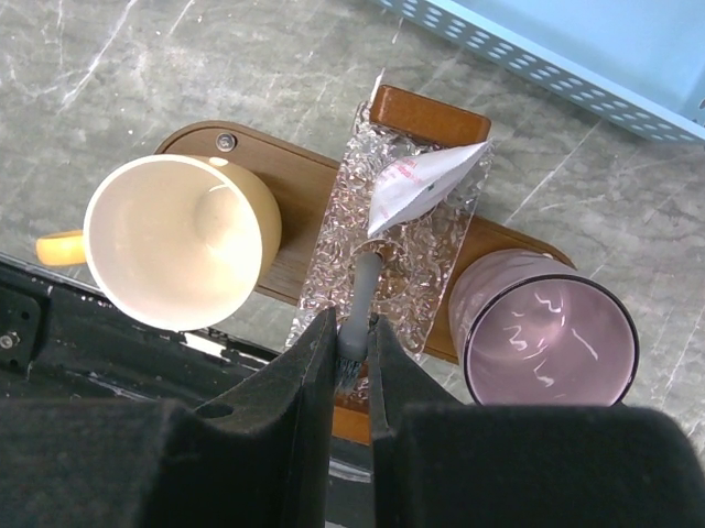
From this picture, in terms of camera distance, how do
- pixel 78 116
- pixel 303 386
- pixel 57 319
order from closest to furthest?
pixel 303 386 < pixel 78 116 < pixel 57 319

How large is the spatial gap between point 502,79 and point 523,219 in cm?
9.7

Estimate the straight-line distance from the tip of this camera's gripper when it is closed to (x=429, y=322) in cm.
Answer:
12.5

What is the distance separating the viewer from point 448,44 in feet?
1.030

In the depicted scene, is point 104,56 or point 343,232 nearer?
point 343,232

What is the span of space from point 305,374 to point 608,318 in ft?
0.703

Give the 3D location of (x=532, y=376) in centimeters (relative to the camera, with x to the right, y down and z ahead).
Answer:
(11.2, 7.0, 29.2)

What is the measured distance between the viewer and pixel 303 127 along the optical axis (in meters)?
0.330

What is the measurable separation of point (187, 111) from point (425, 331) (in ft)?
0.720

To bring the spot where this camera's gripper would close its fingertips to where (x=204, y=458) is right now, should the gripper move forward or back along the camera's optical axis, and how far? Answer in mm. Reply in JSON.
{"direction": "back", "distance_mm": 105}

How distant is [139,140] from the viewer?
0.337m

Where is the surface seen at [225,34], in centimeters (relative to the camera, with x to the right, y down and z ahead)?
(-8.5, -15.3, 31.9)

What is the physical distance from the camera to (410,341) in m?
0.269

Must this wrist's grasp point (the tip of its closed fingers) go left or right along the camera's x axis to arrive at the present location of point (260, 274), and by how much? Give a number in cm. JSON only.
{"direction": "left", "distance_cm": 4.2}

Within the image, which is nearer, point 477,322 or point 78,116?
point 477,322

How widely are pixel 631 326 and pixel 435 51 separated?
210 mm

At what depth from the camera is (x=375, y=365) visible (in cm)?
9.9

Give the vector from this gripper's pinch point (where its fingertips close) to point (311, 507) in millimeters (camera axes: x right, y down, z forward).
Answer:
(-8, 28, -59)

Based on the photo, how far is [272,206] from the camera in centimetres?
26.7

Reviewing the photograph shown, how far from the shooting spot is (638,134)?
31.5cm

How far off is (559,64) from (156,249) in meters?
0.230

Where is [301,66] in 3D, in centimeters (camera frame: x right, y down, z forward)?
(-3.4, -13.3, 32.1)

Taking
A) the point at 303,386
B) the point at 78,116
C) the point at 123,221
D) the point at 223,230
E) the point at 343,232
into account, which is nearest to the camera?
the point at 303,386

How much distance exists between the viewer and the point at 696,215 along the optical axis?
13.01 inches

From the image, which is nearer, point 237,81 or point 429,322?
point 429,322

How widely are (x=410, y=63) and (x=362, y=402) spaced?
22.1 centimetres

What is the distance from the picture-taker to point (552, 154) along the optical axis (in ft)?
1.070
